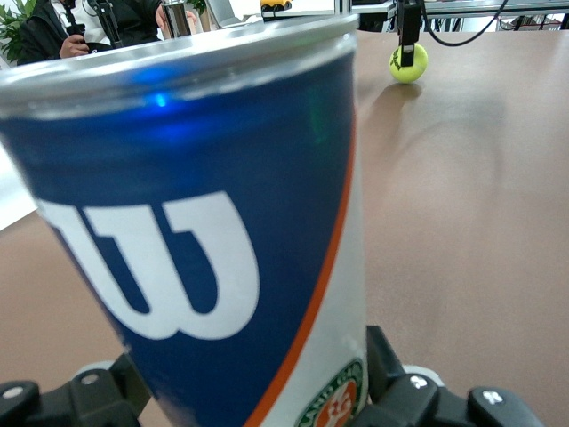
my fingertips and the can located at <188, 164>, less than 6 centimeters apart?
no
